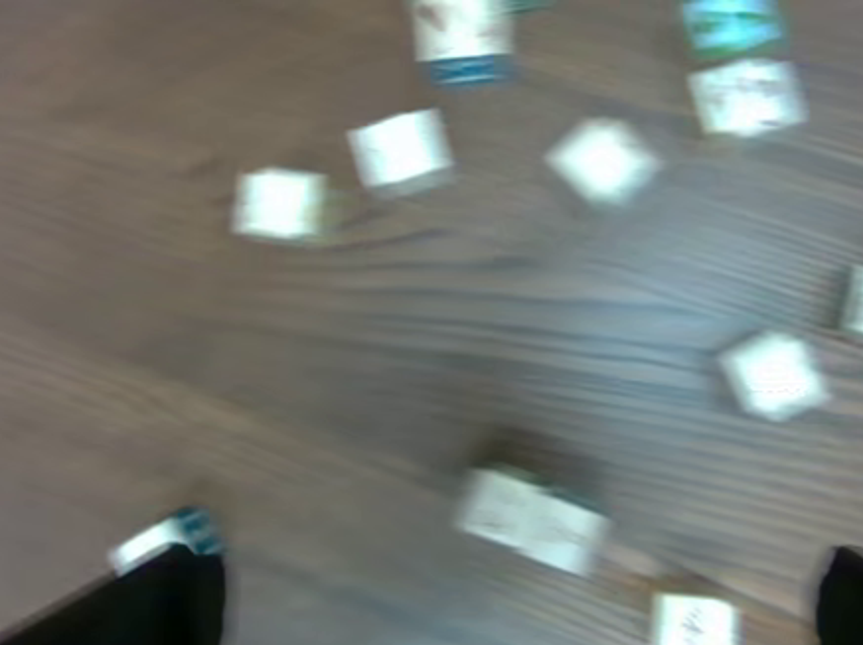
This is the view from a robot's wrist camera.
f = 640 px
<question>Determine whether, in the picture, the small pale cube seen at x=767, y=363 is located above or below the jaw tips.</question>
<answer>above</answer>
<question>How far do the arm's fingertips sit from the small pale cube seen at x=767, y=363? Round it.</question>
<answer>9 in</answer>
